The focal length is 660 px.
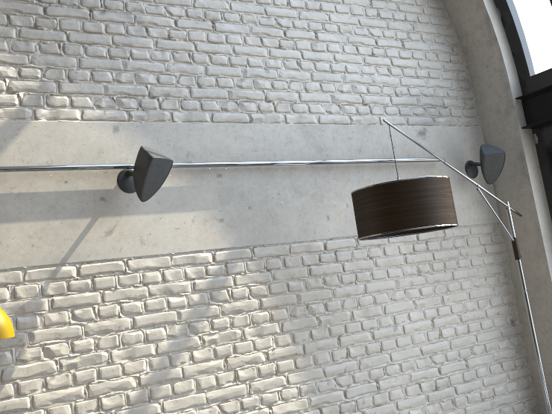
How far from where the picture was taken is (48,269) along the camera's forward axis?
3402mm

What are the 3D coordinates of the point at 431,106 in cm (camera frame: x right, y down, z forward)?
(120, -78, 511)

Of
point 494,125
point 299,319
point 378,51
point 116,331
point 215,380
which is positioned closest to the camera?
point 116,331

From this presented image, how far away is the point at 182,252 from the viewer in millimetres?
3812

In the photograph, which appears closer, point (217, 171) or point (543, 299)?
point (217, 171)

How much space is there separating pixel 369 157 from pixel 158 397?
217 centimetres

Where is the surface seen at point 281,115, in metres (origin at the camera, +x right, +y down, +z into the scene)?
(0.03, -0.61, 4.35)

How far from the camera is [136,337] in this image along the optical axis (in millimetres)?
3586

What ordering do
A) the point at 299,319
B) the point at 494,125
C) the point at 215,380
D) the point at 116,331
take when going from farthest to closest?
the point at 494,125 → the point at 299,319 → the point at 215,380 → the point at 116,331

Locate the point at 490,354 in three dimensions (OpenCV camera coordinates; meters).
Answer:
(1.56, 1.07, 4.96)

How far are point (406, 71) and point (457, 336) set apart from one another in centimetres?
199

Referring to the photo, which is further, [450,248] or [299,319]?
[450,248]

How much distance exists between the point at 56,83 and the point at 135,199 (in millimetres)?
778

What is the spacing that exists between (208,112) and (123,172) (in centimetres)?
70

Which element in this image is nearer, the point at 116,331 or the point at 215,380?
the point at 116,331

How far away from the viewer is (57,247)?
11.3ft

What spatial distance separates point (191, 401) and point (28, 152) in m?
1.62

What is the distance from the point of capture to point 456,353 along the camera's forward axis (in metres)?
4.78

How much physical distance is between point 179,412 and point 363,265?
1.57m

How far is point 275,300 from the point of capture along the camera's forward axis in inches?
161

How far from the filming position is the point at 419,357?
4.60 meters

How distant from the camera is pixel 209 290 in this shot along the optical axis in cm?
387

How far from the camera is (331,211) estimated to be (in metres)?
4.42
